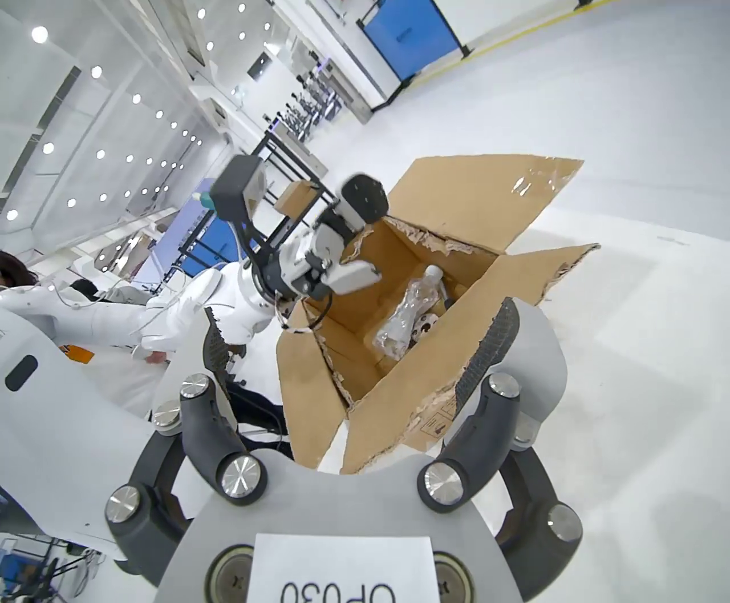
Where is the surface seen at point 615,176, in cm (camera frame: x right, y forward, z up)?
(108.2, 102.2, 48.0)

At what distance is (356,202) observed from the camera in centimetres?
29.3

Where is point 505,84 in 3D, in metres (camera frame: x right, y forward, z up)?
(1.213, 2.014, 1.641)

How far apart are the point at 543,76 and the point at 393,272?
218.2 centimetres

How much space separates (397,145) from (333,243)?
3.270 metres

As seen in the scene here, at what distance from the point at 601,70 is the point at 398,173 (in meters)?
1.622

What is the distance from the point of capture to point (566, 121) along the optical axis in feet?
4.454

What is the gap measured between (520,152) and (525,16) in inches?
78.85

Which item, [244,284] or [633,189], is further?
[633,189]

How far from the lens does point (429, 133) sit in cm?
261.5

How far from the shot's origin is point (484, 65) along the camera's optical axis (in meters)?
2.463

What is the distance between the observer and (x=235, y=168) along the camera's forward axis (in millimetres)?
255

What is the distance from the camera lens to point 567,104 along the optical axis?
55.77 inches

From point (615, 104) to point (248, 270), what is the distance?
186.1 cm

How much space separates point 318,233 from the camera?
0.288 m

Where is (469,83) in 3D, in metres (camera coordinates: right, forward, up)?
(1.142, 2.516, 2.035)

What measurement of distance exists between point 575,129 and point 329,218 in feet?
5.607

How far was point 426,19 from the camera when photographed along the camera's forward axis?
2.975 m

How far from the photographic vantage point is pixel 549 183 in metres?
0.256
